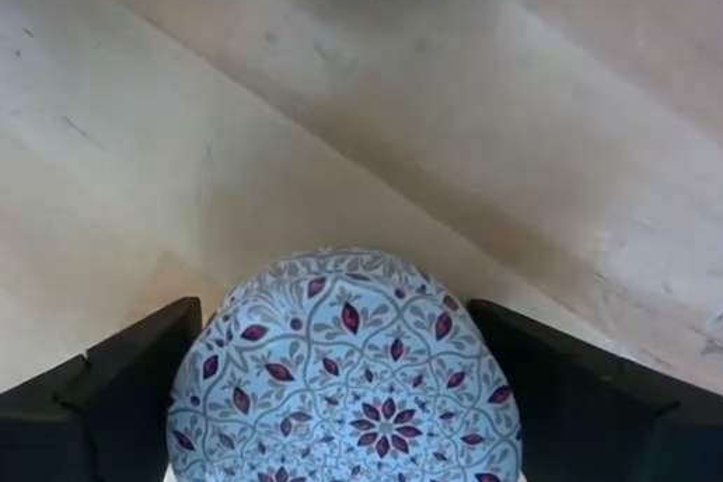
**Question:** you're the gripper. is the patterned cup located at column 349, row 401 less than 50 millimeters from your fingertips? Reply YES or NO.
**Answer:** YES

